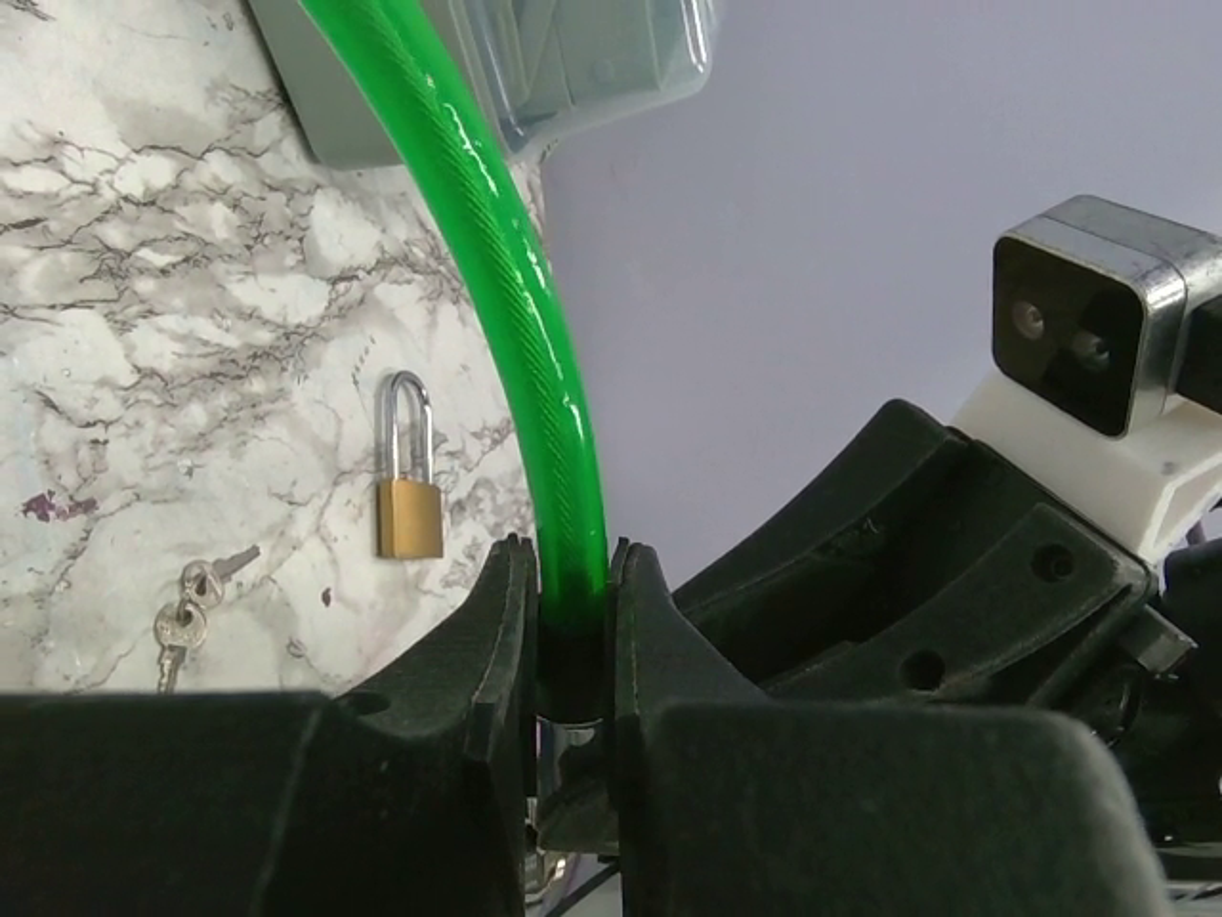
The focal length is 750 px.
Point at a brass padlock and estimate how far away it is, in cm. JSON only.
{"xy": [409, 505], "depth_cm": 43.5}
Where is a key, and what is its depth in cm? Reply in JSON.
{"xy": [205, 577], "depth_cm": 29.9}
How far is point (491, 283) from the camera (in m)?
0.109
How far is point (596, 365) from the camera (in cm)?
82.5
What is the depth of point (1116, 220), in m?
0.158
